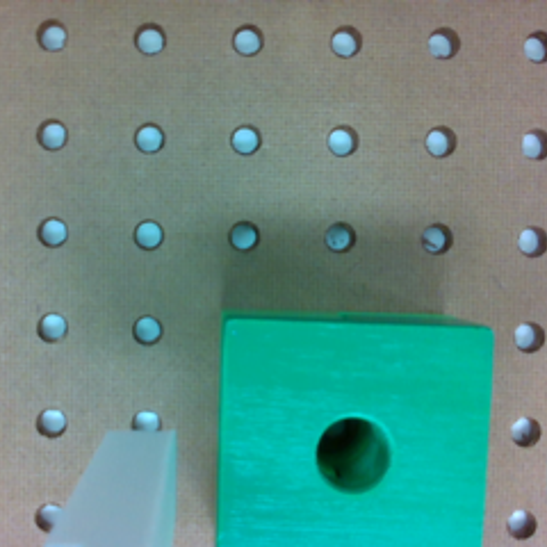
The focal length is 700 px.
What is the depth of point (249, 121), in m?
0.182
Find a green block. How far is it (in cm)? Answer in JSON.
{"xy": [354, 415], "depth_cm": 15.5}
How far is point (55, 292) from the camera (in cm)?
18.4
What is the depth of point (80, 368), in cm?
18.5
